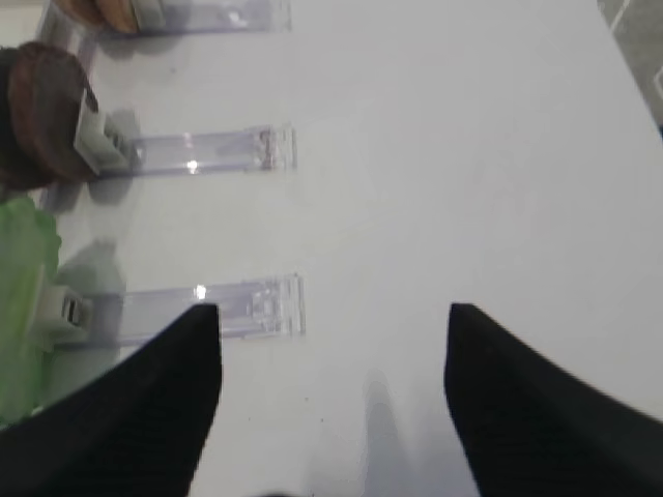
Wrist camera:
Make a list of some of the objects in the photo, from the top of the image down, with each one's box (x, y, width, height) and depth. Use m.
1. brown burger patty: [8, 42, 90, 140]; 0.300 m
2. brown burger patty: [0, 49, 55, 140]; 0.307 m
3. green lettuce: [0, 197, 61, 228]; 0.276 m

